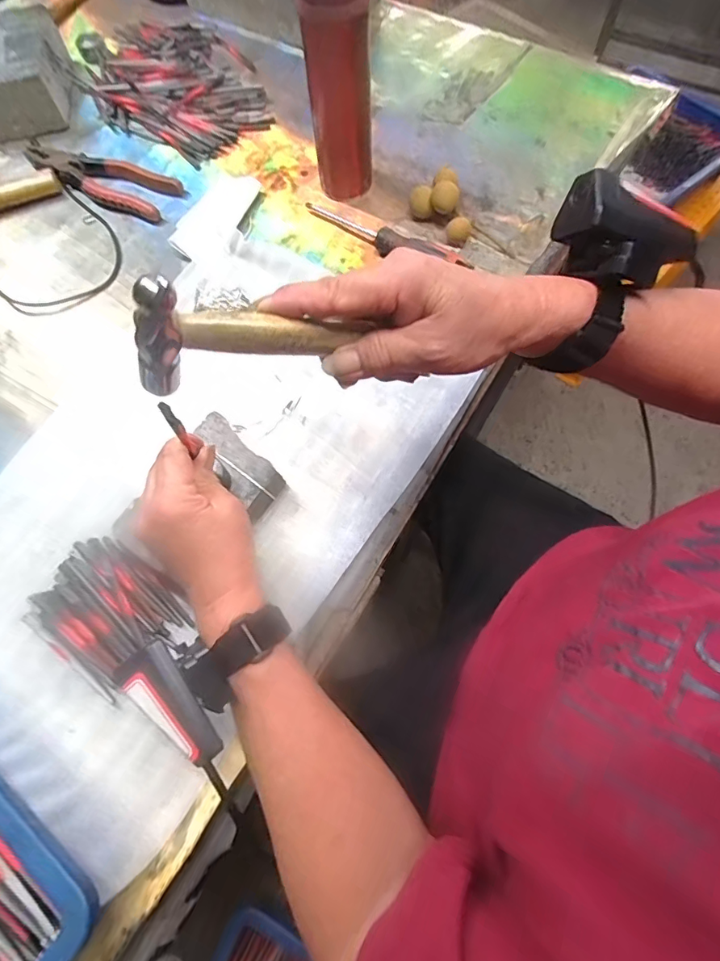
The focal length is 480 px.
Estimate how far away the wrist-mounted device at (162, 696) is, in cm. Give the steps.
Opposite edges: (131, 657), (223, 749)
Physical size parallel to the image plane ≈ 7.0 cm
Apparent size = √((223 − 131)² + (749 − 657)²) = 130 px
Distance from the camera = focal length × physical size / apparent size = 480 × 7.0 / 130 = 25.8 cm
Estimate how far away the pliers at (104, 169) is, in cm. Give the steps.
Opposite edges: (27, 147), (182, 197)
Physical size parallel to the image plane ≈ 18.9 cm
Apparent size = √((182 − 27)² + (197 − 147)²) = 163 px
Distance from the camera = focal length × physical size / apparent size = 480 × 18.9 / 163 = 55.7 cm
